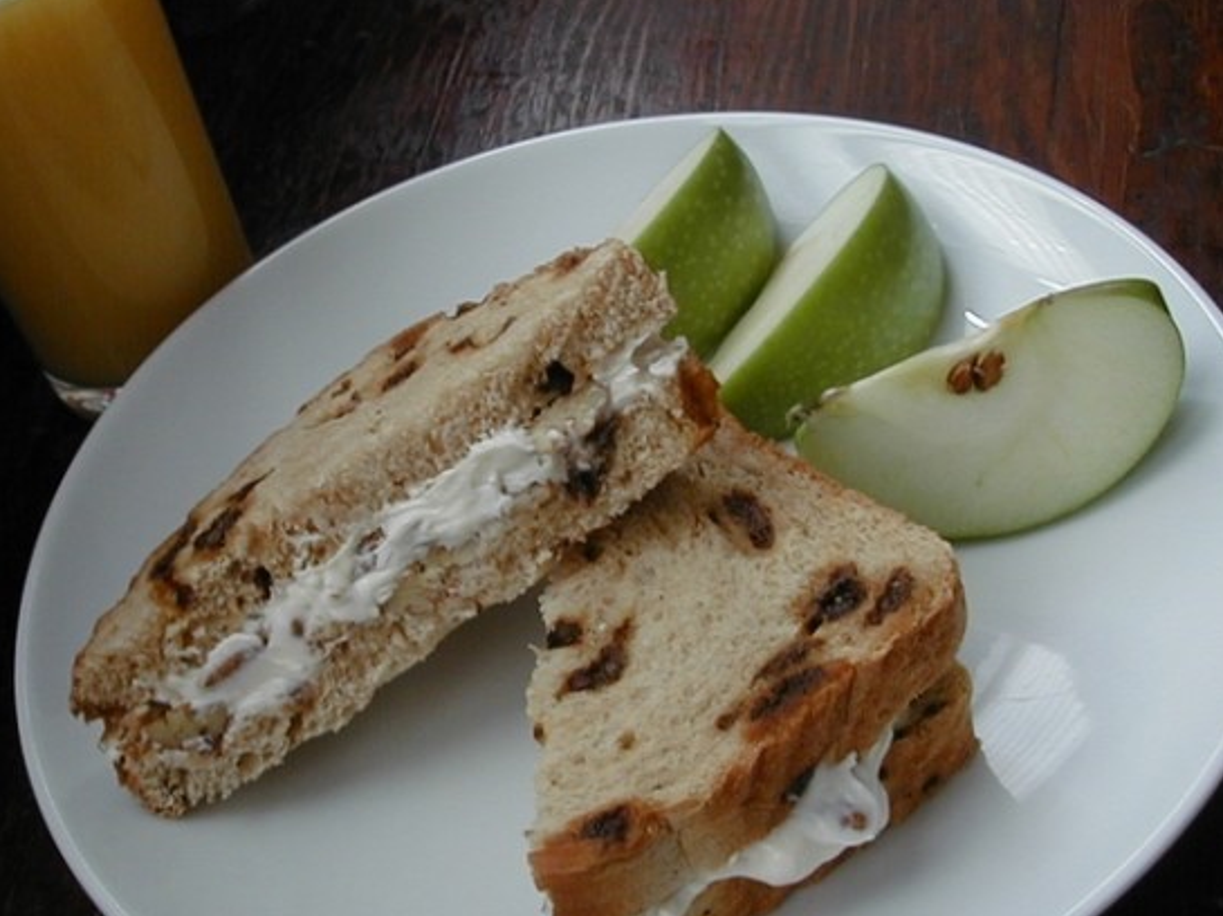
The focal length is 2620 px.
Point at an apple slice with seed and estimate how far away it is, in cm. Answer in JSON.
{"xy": [1010, 414], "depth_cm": 46.1}
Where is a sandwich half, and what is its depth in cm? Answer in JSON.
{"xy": [391, 519], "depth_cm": 45.5}
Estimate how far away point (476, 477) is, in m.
0.457
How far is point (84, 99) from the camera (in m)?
0.508
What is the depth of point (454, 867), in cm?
43.4
